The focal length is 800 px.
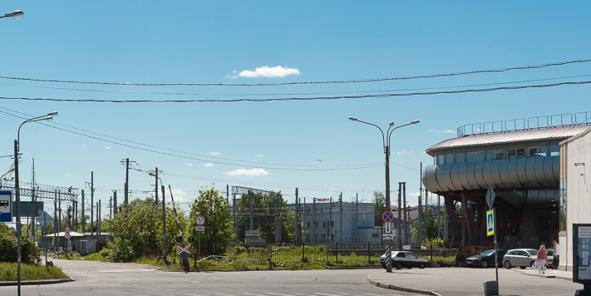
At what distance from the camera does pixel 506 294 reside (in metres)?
25.2

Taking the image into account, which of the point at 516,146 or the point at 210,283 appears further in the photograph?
the point at 516,146

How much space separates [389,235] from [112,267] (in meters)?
22.4

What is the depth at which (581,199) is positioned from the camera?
41179 millimetres

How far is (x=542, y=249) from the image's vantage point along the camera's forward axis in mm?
39966

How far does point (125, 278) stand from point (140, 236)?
32.2 m

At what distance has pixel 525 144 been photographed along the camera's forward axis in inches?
3018

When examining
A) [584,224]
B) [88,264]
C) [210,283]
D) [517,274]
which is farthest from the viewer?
[88,264]

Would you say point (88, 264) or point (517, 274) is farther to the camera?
point (88, 264)

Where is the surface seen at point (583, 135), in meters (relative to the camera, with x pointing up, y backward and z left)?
(0.62, -41.09, -14.95)

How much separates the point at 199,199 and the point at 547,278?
134 feet

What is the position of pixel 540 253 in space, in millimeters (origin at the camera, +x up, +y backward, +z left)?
(-5372, -40297, -12537)

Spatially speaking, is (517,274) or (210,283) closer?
(210,283)

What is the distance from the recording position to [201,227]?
164ft

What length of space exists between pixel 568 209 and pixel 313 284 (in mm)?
17613

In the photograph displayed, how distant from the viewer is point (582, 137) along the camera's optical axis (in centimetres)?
4130

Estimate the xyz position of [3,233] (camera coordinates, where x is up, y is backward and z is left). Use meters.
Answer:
(-4.61, -43.37, 15.73)

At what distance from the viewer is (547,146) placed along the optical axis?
75152mm

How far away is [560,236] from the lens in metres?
44.2

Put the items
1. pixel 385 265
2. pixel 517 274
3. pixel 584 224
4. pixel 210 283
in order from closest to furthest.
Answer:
pixel 584 224 < pixel 210 283 < pixel 517 274 < pixel 385 265

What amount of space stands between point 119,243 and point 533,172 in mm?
38890

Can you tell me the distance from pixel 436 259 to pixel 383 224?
61.6 ft

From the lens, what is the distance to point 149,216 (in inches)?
2920
